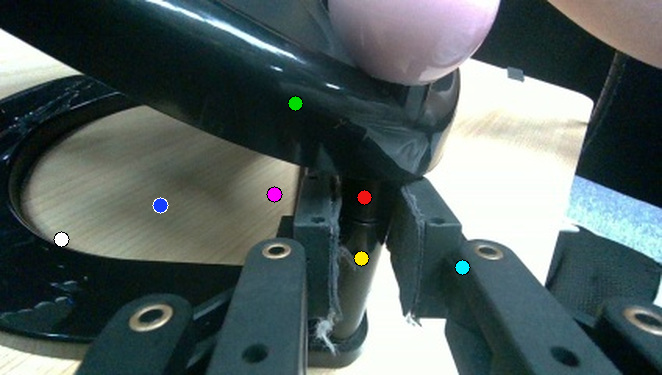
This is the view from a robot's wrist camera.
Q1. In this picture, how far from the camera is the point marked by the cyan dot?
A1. The depth is 7.1 cm.

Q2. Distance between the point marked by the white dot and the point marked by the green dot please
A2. 16.8 cm or so.

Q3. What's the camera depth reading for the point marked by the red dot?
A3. I'd say 9.2 cm.

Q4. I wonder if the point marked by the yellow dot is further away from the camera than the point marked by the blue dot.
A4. No

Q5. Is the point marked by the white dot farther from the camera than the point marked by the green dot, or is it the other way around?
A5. The farther one is the point marked by the white dot.

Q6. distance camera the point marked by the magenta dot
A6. Its depth is about 21.4 cm.

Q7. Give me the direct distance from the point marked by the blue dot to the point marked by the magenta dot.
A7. My estimate is 6.6 cm.

